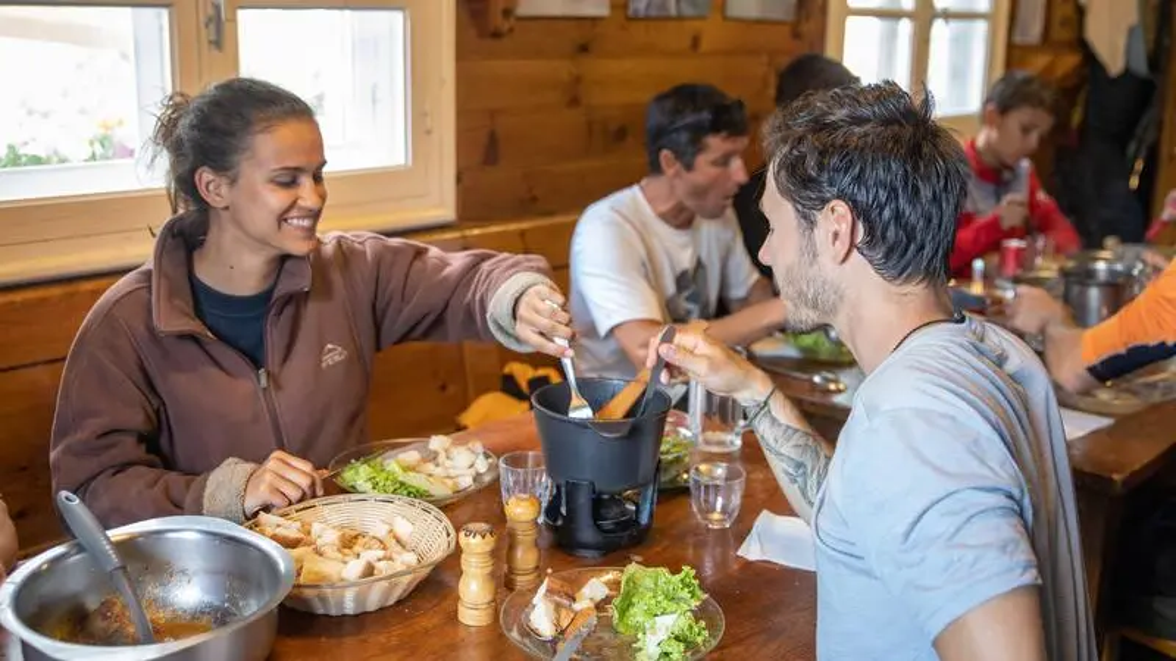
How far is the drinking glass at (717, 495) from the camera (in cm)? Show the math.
Opposite edges: (717, 461), (717, 529)
Actual span ≈ 9.9 cm
Apparent span = 529 − 461 = 68 px
Focal length ≈ 1220 px
Distance = focal length × actual span ÷ apparent span = 1220 × 9.9 ÷ 68 = 177.6 cm
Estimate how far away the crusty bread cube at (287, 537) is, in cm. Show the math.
Opposite edges: (261, 531), (306, 531)
Actual span ≈ 5.9 cm
Apparent span = 306 − 261 = 45 px
Distance = focal length × actual span ÷ apparent span = 1220 × 5.9 ÷ 45 = 160.0 cm
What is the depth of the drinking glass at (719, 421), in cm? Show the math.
Opposite edges: (697, 382), (698, 450)
Actual span ≈ 11.7 cm
Apparent span = √((698 − 697)² + (450 − 382)²) = 68 px
Distance = focal length × actual span ÷ apparent span = 1220 × 11.7 ÷ 68 = 209.9 cm
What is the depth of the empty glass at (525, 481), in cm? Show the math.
Opposite edges: (539, 451), (539, 522)
Actual span ≈ 10.2 cm
Apparent span = 522 − 451 = 71 px
Distance = focal length × actual span ÷ apparent span = 1220 × 10.2 ÷ 71 = 175.3 cm
